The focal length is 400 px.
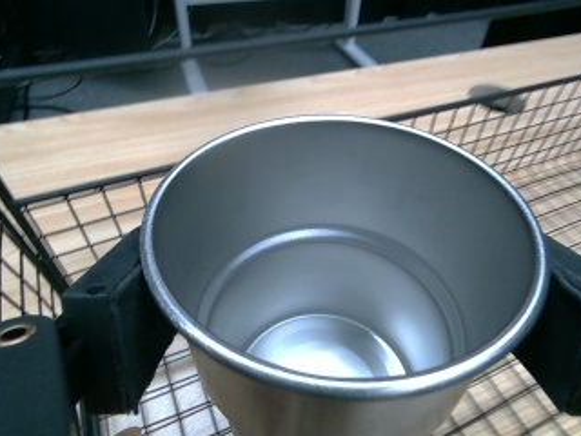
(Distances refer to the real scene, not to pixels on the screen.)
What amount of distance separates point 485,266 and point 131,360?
71 millimetres

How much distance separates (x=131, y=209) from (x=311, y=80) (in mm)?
201

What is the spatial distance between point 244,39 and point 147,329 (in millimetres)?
1967

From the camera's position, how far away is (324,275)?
127mm

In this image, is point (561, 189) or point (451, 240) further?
point (561, 189)

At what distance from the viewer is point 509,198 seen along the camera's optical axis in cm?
7.5

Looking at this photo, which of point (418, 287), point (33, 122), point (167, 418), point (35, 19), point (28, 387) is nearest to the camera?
point (28, 387)

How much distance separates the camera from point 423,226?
3.82 inches

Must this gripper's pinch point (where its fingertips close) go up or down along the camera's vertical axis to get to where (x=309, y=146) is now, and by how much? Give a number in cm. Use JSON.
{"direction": "up", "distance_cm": 2.5}

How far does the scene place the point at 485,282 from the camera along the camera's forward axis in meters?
0.081

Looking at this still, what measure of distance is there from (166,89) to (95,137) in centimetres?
133.2

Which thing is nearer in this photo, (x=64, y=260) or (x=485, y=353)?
(x=485, y=353)

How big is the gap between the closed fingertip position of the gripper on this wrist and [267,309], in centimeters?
3.1

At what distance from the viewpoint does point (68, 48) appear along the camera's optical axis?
1465 millimetres

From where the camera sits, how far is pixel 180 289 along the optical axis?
82mm

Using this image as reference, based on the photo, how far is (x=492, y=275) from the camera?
7.9cm

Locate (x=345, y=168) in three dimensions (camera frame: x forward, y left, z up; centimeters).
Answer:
(9.9, -1.4, 1.3)

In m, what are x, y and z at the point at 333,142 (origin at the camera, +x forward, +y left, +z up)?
(0.095, -0.010, 0.018)

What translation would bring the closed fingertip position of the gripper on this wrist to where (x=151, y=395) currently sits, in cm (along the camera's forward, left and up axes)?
(5.1, 6.8, -6.7)

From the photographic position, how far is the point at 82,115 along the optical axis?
30.3cm

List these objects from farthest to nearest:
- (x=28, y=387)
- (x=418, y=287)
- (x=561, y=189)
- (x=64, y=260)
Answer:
(x=561, y=189) > (x=64, y=260) > (x=418, y=287) > (x=28, y=387)

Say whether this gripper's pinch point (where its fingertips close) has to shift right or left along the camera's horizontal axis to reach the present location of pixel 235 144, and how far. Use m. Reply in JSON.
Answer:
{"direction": "left", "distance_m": 0.022}

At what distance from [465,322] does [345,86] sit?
29.7cm

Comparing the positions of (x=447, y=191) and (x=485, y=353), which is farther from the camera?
(x=447, y=191)

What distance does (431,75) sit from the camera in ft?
1.215

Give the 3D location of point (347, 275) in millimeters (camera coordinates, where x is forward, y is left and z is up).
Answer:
(125, -18, -18)

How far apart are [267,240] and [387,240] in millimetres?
34
